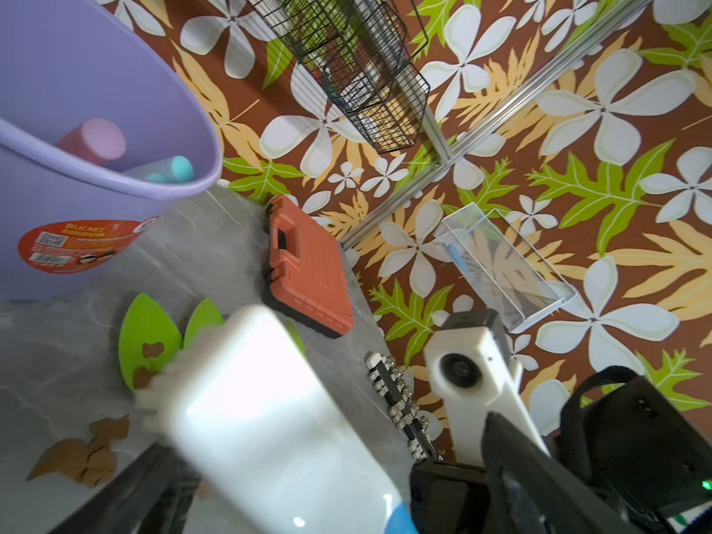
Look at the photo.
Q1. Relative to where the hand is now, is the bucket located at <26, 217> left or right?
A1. left

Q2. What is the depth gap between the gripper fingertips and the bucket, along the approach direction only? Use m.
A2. 0.116 metres

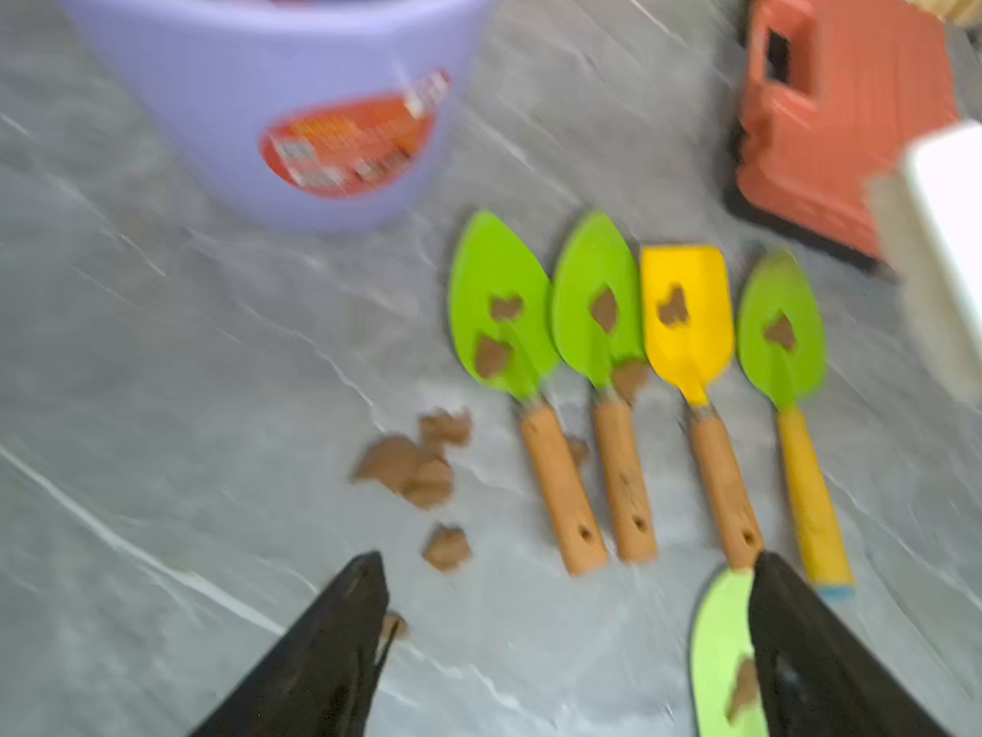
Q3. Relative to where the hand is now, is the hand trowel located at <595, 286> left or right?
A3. right

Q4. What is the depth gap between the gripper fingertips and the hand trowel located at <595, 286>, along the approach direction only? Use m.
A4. 0.251 metres

